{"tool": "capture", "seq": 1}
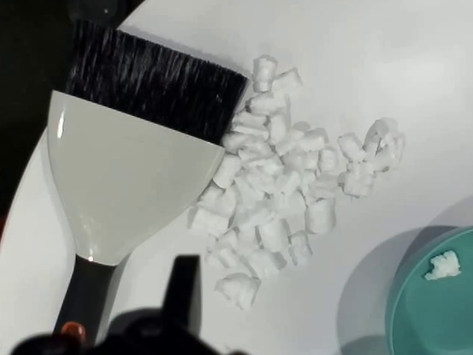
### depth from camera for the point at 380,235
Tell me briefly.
50.2 centimetres, roughly.

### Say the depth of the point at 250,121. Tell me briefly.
About 47.3 centimetres.

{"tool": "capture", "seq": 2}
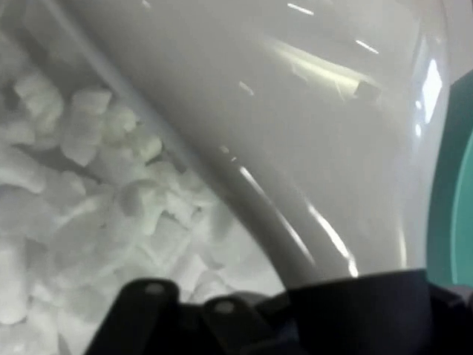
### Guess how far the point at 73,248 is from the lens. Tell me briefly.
It's roughly 19.6 centimetres from the lens.

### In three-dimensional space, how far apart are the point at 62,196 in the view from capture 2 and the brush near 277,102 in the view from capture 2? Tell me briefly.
roughly 10.6 centimetres

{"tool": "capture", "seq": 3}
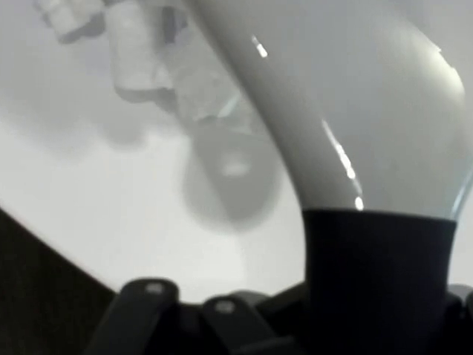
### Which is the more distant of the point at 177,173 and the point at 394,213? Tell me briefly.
The point at 177,173 is further.

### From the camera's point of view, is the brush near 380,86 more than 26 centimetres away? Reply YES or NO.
NO

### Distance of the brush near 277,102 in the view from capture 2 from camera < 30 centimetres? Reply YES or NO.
YES

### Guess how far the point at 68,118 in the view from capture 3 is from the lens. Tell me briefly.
Its depth is about 20.9 centimetres.

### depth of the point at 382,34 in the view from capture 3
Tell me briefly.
Somewhere near 12.7 centimetres.

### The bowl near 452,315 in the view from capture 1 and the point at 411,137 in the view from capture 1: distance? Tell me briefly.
About 17.3 centimetres, straight-line.

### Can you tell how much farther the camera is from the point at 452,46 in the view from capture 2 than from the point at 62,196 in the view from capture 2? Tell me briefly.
11.1 centimetres.

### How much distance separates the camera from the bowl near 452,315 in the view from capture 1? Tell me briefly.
Its depth is about 50.6 centimetres.

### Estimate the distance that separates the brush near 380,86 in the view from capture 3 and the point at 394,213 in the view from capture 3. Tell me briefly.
Roughly 2.9 centimetres.

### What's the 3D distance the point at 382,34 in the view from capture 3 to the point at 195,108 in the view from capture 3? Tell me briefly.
~9.9 centimetres

